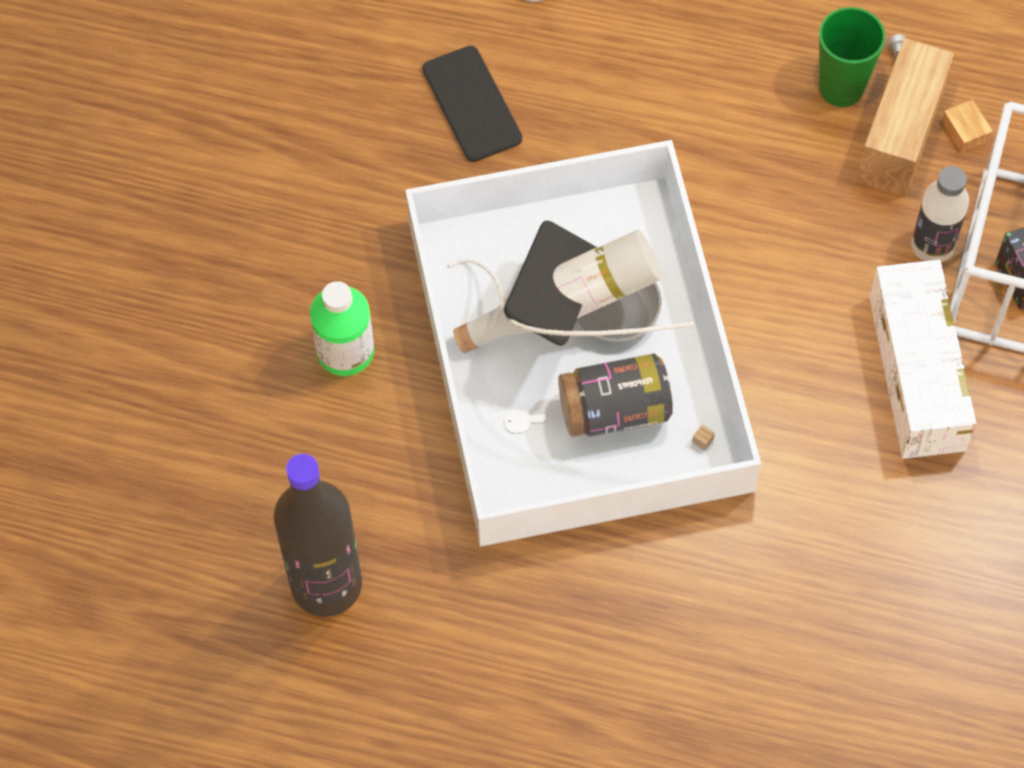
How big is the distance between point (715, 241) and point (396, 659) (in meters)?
0.60

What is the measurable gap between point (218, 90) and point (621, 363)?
0.60m

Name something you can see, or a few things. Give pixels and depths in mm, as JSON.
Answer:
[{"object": "box", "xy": [922, 359], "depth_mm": 2684}, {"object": "cup", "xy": [848, 54], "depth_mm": 2898}]

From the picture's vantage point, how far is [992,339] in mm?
2759

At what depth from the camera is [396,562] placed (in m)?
2.67

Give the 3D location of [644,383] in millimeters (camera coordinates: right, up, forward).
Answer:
(140, 1, 2670)

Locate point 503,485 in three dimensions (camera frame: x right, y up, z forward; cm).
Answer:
(-0.9, -10.9, 270.1)

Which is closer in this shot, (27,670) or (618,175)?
(27,670)

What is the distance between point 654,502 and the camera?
266.6 cm

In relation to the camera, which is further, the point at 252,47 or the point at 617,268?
the point at 252,47

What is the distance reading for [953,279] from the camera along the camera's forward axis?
9.209 feet

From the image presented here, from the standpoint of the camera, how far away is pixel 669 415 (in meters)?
2.69

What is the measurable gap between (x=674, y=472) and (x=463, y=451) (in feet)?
0.77

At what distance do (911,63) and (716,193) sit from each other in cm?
26.2

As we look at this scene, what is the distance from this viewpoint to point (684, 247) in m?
2.82

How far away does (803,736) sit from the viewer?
258.1 cm

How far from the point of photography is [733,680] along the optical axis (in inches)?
102.67
